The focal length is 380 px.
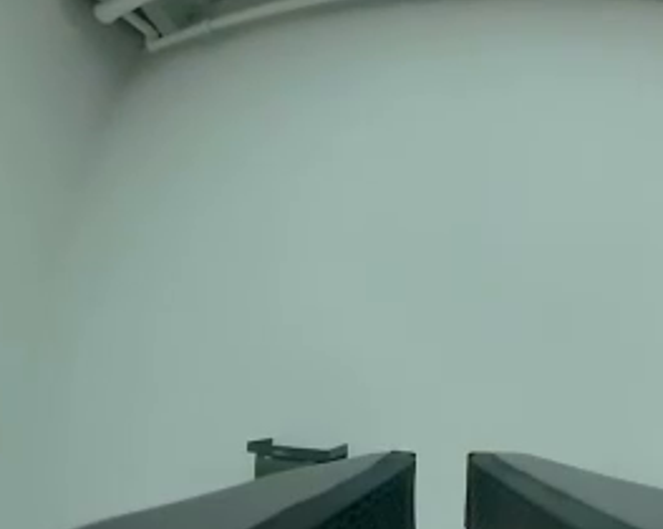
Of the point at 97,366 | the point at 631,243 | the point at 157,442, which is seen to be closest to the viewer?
the point at 631,243

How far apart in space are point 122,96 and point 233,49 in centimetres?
61.1

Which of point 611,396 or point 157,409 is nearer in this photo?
point 611,396

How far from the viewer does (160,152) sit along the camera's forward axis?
4.595 feet

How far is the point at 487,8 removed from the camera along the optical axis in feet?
3.627

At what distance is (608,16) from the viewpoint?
92.1cm

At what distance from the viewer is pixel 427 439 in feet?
2.416

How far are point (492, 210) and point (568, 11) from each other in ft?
2.847

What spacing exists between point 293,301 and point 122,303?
619mm

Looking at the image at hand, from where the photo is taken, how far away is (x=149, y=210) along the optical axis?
51.16 inches

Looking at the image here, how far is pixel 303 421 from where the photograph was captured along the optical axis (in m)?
0.853

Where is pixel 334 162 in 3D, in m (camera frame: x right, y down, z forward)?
(0.001, -0.288, 1.071)

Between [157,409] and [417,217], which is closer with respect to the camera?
[417,217]

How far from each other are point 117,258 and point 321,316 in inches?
31.64

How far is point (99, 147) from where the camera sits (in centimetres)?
159.7

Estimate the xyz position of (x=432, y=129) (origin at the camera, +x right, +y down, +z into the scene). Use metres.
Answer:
(0.267, -0.379, 0.992)

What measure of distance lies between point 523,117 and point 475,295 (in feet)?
1.748

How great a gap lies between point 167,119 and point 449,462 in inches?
59.78

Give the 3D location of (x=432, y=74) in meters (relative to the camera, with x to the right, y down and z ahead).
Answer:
(0.286, -0.594, 1.069)

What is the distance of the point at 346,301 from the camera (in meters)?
0.910

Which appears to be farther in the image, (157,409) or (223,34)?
(223,34)

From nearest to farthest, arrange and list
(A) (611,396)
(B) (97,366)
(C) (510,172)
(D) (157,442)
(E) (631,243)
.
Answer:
1. (A) (611,396)
2. (E) (631,243)
3. (C) (510,172)
4. (D) (157,442)
5. (B) (97,366)

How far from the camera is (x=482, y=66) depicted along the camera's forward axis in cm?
101.3
